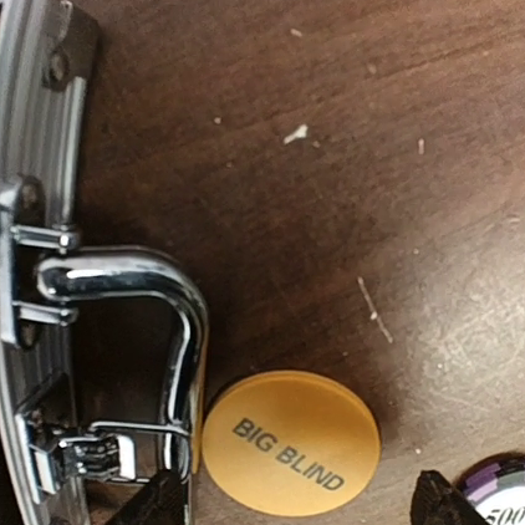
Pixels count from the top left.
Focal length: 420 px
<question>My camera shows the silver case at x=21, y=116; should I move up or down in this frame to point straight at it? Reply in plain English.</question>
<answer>From the wrist cam's viewpoint, getting the tool on the silver case means going up.</answer>
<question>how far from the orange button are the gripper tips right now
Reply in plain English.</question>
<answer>The orange button lies roughly 15 mm from the fingertips.</answer>
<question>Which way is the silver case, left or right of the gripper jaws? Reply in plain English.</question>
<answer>The side of the gripper that the silver case is on is the left.</answer>
